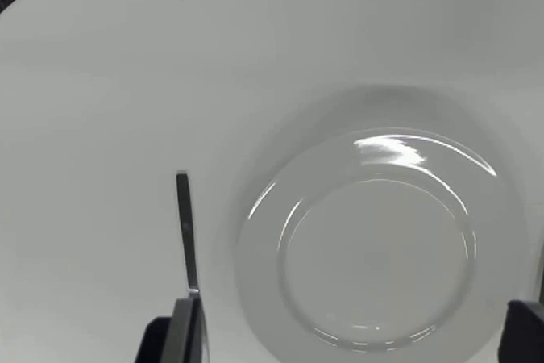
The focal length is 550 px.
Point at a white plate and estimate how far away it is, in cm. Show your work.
Location: (375, 294)
Opposite edges: (235, 259), (522, 259)
Size in pixels = 522 - 235 = 287 px
Physical size: about 25.2 cm
Depth = focal length * physical size / size in pixels = 550 * 25.2 / 287 = 48.3 cm
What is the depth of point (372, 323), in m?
0.521
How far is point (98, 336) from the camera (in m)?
0.552
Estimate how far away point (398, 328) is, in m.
0.521
